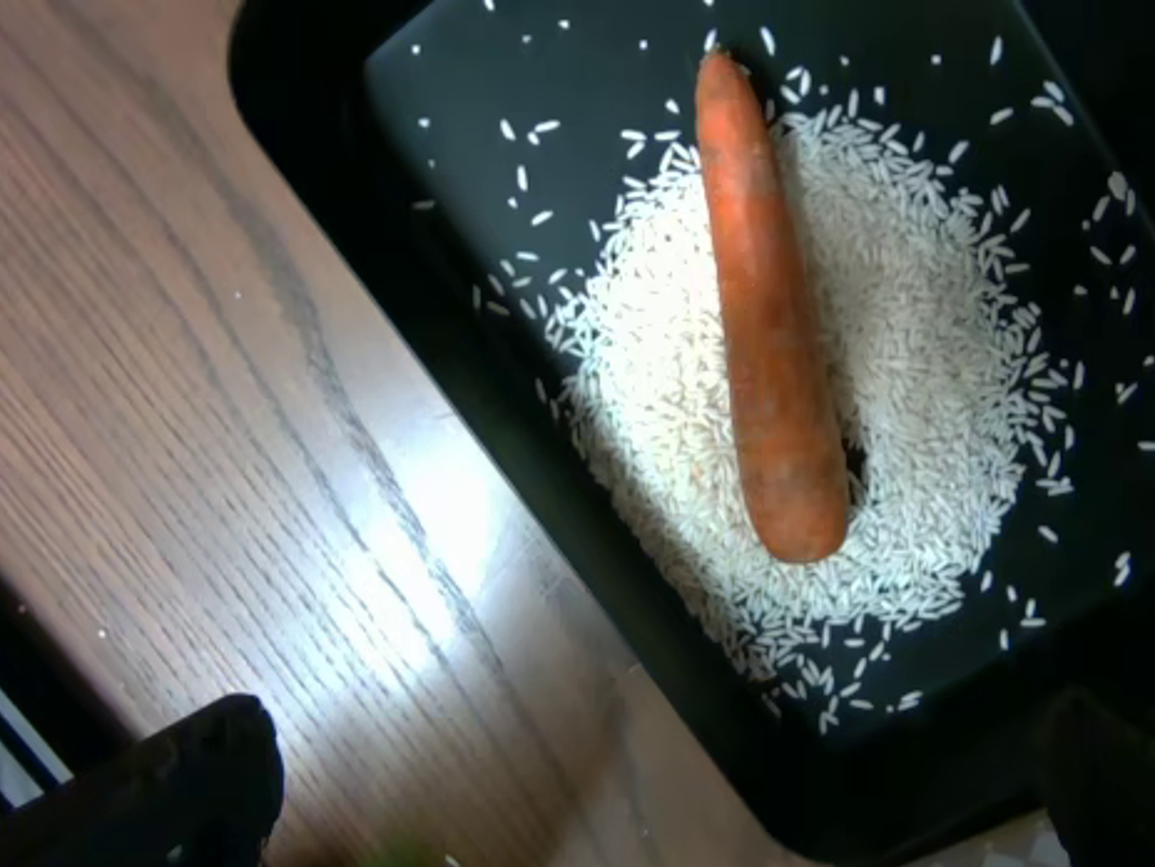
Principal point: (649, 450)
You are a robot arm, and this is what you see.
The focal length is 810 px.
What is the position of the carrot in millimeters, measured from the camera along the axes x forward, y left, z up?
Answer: [206, -34, 7]
